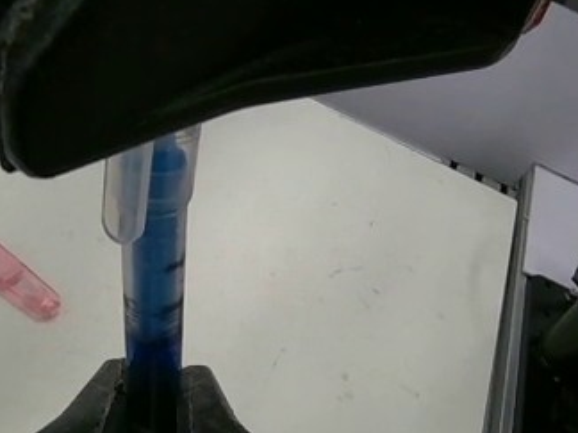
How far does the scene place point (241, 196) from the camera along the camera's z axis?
61.1cm

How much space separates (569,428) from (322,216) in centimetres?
25.6

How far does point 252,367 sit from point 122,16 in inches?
17.04

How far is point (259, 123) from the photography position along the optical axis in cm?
70.0

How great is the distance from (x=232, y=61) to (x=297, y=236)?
517mm

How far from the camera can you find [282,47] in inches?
3.57

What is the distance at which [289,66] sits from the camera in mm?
93

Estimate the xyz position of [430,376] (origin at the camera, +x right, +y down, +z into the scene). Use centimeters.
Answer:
(10.5, 12.1, 53.6)

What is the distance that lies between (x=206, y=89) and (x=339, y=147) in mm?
642

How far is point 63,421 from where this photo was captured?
0.101 meters

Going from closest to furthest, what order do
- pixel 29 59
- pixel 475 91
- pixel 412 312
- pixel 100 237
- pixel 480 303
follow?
pixel 29 59, pixel 100 237, pixel 412 312, pixel 480 303, pixel 475 91

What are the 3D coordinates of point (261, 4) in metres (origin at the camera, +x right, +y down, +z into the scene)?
(-0.003, -0.023, 0.081)

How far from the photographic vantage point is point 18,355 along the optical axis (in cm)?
41.7

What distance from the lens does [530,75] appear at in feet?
2.512

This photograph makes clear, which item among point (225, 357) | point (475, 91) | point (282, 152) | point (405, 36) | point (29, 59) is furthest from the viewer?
point (475, 91)

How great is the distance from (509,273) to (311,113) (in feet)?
0.823

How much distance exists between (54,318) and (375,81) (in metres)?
0.391

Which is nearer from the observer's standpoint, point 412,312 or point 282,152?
point 412,312

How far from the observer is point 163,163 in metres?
0.099

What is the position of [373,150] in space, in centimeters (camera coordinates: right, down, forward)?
(8.3, -6.5, 73.9)

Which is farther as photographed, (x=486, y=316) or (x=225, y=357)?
(x=486, y=316)

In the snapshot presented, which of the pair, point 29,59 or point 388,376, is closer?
point 29,59

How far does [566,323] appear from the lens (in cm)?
55.6
